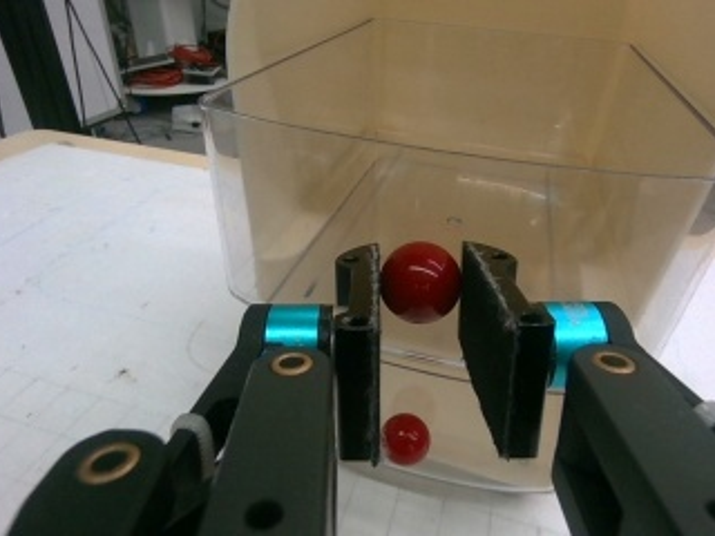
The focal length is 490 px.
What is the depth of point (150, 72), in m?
2.637
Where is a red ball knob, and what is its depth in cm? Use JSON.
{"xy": [405, 429], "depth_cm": 16.3}
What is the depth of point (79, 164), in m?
0.480
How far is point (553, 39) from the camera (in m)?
0.252
